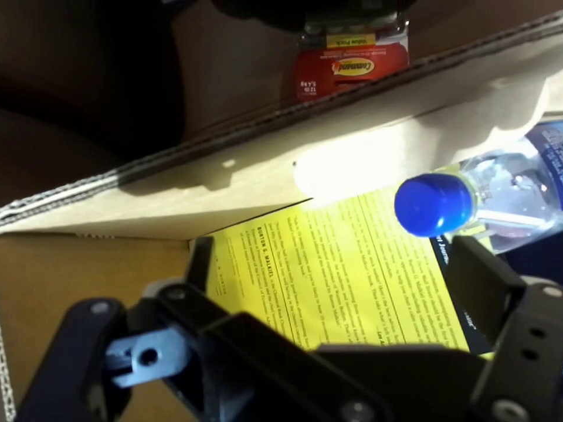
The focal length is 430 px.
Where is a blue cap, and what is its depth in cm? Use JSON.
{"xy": [434, 197], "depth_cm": 18.9}
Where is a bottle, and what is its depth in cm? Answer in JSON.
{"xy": [539, 186], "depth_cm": 20.5}
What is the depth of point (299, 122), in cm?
12.9
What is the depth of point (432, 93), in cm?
14.1
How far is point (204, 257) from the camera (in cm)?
13.8
